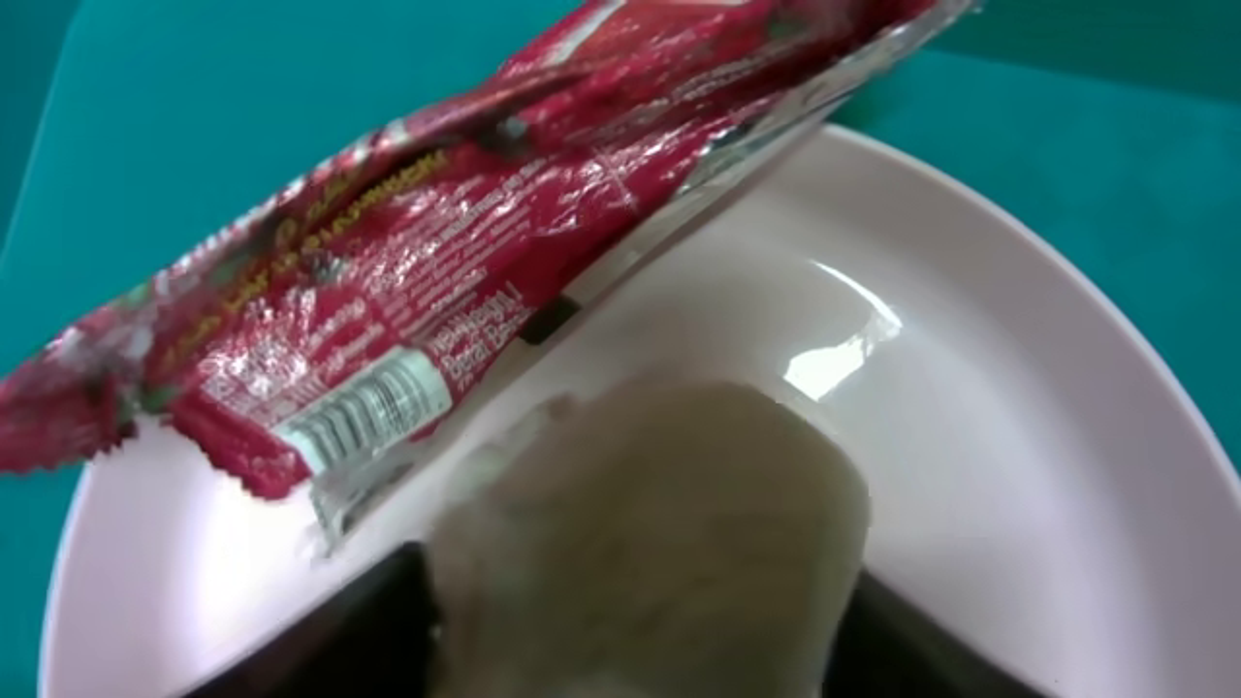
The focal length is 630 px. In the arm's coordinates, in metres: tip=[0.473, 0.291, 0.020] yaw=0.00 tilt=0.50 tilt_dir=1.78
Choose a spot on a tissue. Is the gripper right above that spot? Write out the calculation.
Tissue: at (660, 524)
Spot straight below the gripper: (613, 577)
Error right in the picture: about 0.007 m
Error up in the picture: about 0.008 m
Picture right, in the arm's axes = (cos(yaw), sin(yaw)) = (cos(0.00), sin(0.00)) = (1.000, 0.000)
Picture up, in the arm's axes = (-sin(yaw), cos(yaw)) = (0.000, 1.000)
Move = error right * picture right + error up * picture up = 0.007 * (1.000, 0.000) + 0.008 * (0.000, 1.000) = (0.007, 0.008) m
New position = tip + move = (0.473, 0.291) + (0.007, 0.008) = (0.480, 0.299) m
Distance to move = sqrt(0.007^2 + 0.008^2) = 0.011 m
Lined up (within 0.02 m)? 0.011 < 0.02, so yes
